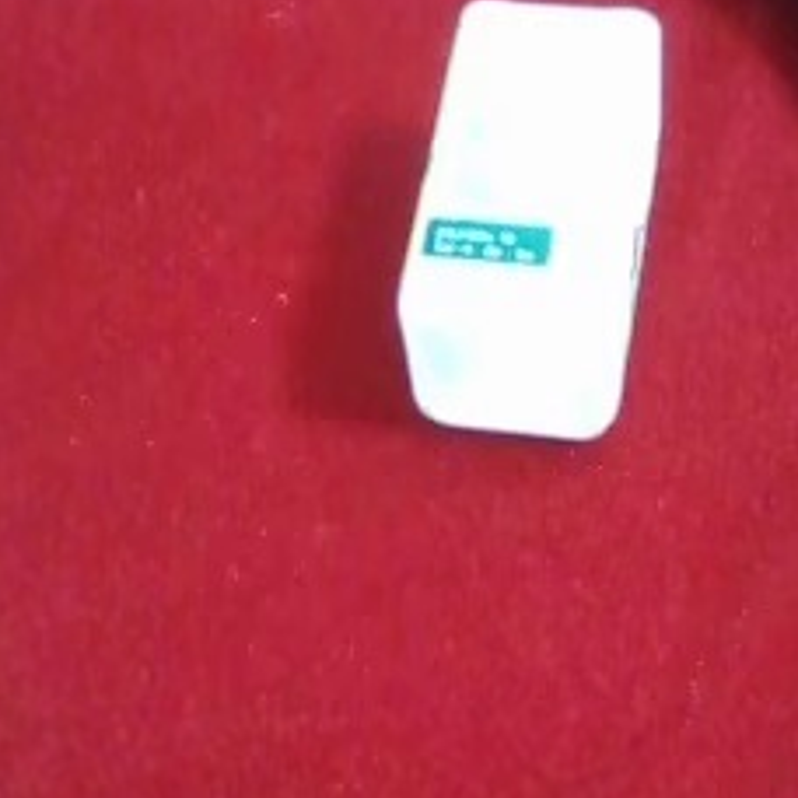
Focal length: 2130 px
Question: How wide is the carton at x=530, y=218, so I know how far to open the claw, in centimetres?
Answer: Probably around 4.4 cm.

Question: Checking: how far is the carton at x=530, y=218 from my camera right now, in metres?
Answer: Roughly 0.401 m.

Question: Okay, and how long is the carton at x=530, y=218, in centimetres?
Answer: About 8.7 cm.

